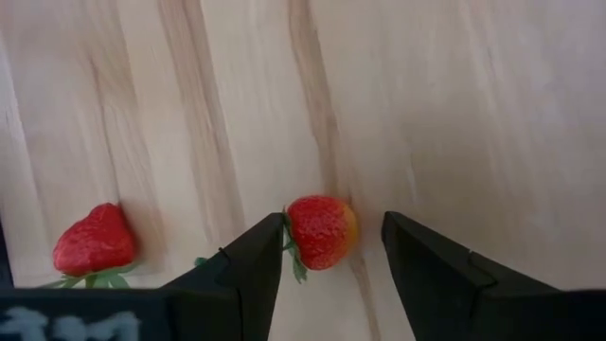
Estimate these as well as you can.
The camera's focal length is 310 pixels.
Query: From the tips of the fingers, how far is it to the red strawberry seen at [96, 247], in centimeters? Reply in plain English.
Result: Distance from the fingertips to the red strawberry seen at [96, 247]: 11.2 cm.
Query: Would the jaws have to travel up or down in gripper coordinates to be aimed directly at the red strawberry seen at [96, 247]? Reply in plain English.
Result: You'd move down.
